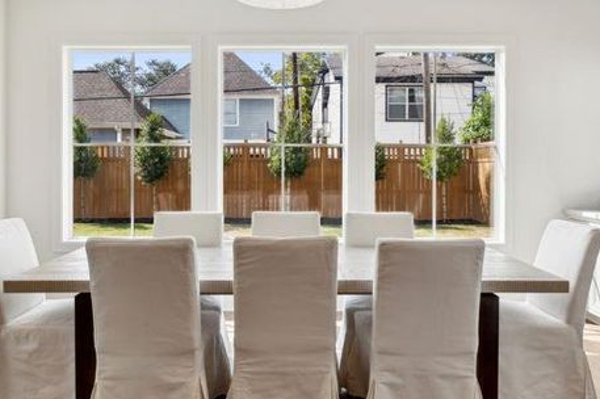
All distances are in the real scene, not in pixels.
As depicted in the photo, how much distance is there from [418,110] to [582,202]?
4.96 feet

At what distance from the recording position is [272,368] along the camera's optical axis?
8.02 feet

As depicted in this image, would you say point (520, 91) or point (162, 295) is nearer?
point (162, 295)

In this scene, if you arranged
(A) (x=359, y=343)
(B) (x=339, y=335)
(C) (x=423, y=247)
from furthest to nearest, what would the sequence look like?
(B) (x=339, y=335) → (A) (x=359, y=343) → (C) (x=423, y=247)

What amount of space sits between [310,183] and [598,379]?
2506 millimetres

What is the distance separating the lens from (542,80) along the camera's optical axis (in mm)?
4653

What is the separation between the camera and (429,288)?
2.36m

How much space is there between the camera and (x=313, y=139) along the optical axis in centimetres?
483

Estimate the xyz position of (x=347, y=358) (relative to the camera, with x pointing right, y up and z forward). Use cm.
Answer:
(24, -80, 299)

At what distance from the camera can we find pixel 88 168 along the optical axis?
487cm

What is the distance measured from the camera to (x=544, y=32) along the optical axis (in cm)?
462

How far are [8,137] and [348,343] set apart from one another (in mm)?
3365

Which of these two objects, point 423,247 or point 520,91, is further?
point 520,91

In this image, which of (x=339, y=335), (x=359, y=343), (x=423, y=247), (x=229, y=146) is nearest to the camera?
(x=423, y=247)

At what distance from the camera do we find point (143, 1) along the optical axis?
183 inches

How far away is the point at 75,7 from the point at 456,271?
3870 mm

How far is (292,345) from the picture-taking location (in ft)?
7.95

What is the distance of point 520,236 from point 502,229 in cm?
15

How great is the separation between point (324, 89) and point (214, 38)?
997 mm

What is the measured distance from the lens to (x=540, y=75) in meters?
4.65

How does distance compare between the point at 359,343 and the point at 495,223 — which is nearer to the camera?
the point at 359,343

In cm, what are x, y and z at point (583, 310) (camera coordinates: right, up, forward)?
(135, -52, 280)

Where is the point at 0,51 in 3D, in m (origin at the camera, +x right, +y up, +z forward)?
(-2.41, 1.19, 4.59)
